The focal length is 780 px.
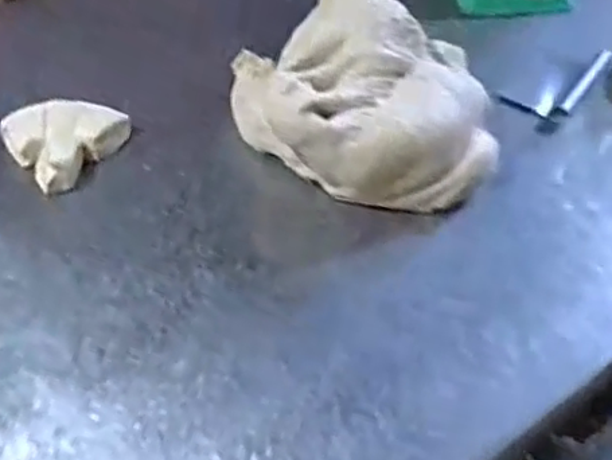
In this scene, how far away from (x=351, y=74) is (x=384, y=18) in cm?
9.1

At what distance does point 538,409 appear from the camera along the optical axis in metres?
0.754

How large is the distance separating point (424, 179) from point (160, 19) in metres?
0.475

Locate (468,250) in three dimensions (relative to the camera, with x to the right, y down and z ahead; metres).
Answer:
(0.181, 0.023, 0.874)

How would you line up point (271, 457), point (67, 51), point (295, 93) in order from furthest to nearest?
point (67, 51) > point (295, 93) > point (271, 457)

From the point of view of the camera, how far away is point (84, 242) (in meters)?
0.841

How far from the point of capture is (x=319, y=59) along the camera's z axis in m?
0.857

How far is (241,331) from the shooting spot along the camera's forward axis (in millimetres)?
791

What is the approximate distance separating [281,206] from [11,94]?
1.195 ft

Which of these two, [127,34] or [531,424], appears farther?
[127,34]

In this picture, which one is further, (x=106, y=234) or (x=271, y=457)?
(x=106, y=234)

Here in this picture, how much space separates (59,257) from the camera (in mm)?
828

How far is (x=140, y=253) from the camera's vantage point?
836 mm

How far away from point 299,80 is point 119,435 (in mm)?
397

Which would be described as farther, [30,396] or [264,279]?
[264,279]

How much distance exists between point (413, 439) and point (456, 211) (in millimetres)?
283

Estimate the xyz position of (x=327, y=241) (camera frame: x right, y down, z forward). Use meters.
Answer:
(0.024, 0.013, 0.868)

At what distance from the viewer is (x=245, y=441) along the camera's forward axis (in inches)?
28.45

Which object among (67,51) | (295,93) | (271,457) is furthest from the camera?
(67,51)

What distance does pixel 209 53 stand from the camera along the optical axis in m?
1.059

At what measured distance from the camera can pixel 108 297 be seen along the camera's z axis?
0.801 meters

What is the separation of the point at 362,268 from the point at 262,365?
0.529 feet

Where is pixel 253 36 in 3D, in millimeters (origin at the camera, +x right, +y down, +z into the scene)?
(-73, -268, 1082)
